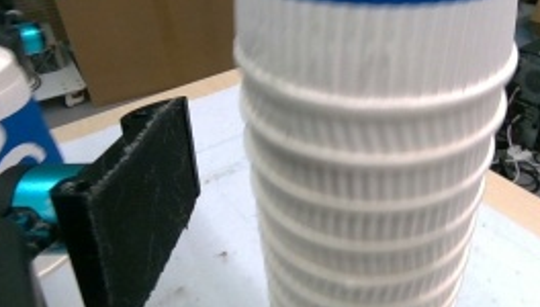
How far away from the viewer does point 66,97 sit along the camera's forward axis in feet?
6.587

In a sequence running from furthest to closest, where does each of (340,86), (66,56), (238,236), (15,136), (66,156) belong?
(66,56) → (66,156) → (238,236) → (15,136) → (340,86)

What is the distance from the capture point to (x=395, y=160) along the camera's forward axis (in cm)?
10.1

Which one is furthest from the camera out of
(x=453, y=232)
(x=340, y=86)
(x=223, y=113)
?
(x=223, y=113)

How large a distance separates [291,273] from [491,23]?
95 millimetres

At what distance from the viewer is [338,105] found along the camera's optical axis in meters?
0.096

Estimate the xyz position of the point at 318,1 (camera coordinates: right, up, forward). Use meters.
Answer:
(0.010, 0.030, 0.087)

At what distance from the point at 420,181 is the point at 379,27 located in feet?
0.136

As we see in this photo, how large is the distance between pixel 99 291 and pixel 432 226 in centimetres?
8.4

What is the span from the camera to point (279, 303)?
16.4 cm

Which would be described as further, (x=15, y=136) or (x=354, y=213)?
(x=15, y=136)

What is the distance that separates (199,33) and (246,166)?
64.18 inches

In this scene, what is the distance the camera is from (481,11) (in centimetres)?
8.7

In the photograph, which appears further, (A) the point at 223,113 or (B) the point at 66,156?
(A) the point at 223,113

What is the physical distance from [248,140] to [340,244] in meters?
0.041

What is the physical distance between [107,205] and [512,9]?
93 millimetres

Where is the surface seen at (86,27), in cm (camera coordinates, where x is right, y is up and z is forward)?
(-70.9, 49.7, 185.7)

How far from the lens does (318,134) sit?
10.4 cm

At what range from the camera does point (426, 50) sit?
8.8 cm

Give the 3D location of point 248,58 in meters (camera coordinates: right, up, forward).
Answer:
(-0.005, 0.023, 0.111)

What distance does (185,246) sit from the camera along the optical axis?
449mm

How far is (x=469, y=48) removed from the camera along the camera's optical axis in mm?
90

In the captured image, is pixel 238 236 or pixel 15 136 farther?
pixel 238 236
